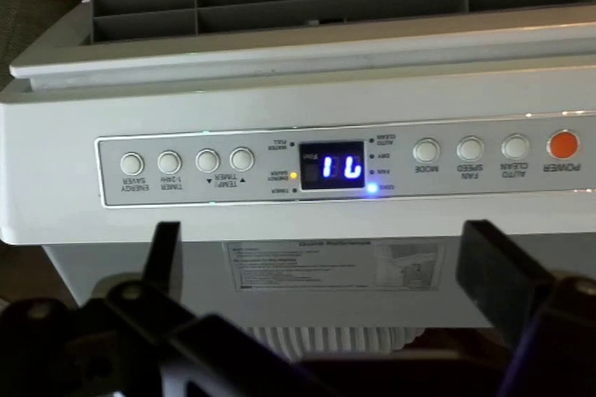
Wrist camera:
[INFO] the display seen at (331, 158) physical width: 3.9 centimeters.
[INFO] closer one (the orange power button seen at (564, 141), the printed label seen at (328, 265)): The orange power button.
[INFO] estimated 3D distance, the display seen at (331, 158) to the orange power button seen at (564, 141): 13.6 centimeters.
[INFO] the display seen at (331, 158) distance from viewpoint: 32.9 centimeters.
